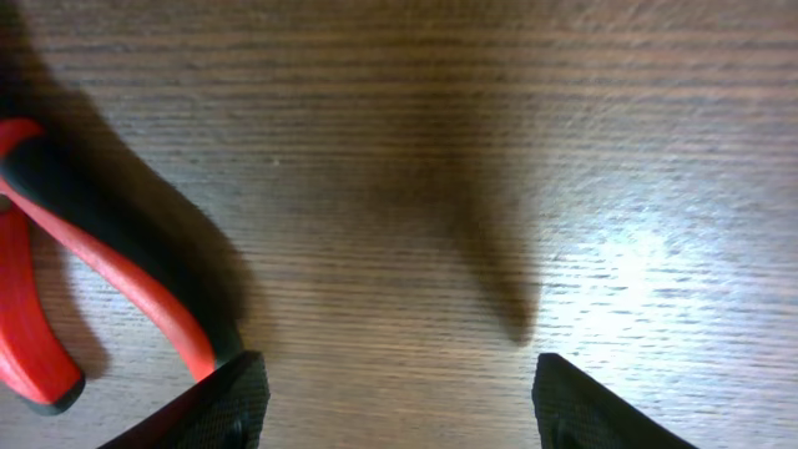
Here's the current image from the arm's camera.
[INFO] the red-handled pliers camera distance (centimetres): 8
[INFO] the red-handled pliers lateral side vs the fingertips: left
[INFO] vertical end effector jog to the red-handled pliers in wrist frame (centimetres; positive means down): -4
